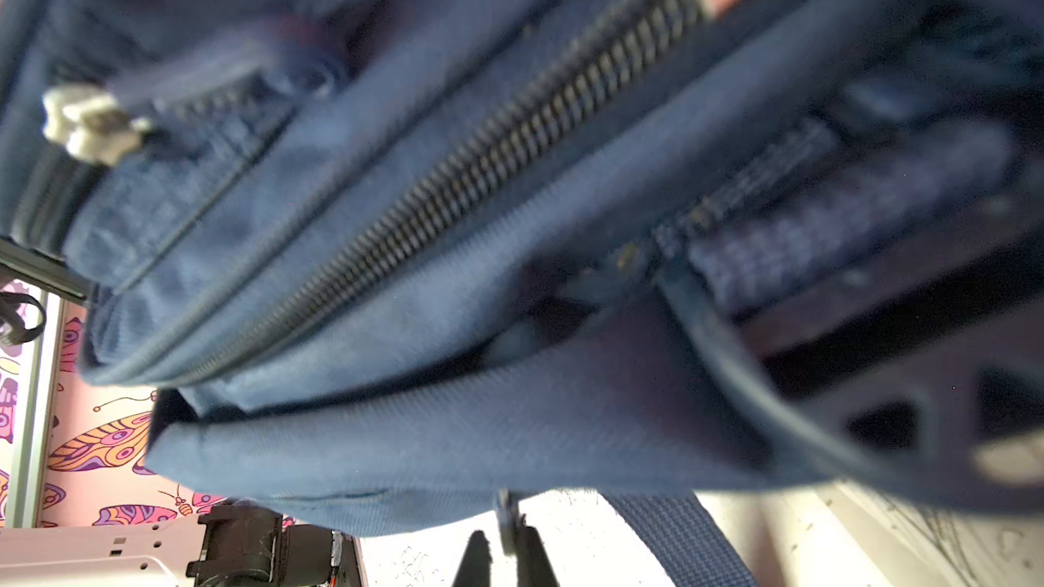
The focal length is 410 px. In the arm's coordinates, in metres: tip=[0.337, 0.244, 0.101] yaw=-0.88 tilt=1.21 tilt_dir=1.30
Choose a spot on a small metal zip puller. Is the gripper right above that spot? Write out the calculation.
Small metal zip puller: at (271, 56)
Spot straight below the gripper: (693, 538)
Offset right in the image ~ 0.045 m, ignoring height (the point only appears left of the landing spot because of the viewpoint)
Offset up in the image ~ 0.058 m
Image right, in the arm's axes = (cos(yaw), sin(yaw)) = (cos(-0.88), sin(-0.88)) = (0.637, -0.771)
Image up, in the arm's axes = (-sin(yaw), cos(yaw)) = (0.771, 0.637)
Move = offset right * image right + offset up * image up = 0.045 * (0.637, -0.771) + 0.058 * (0.771, 0.637) = (0.073, 0.002) m
New position = tip + move = (0.337, 0.244) + (0.073, 0.002) = (0.410, 0.246) m
Distance to move = sqrt(0.073**2 + 0.002**2) = 0.073 m
Lined up (within 0.02 m)? 0.073 >= 0.02, so no
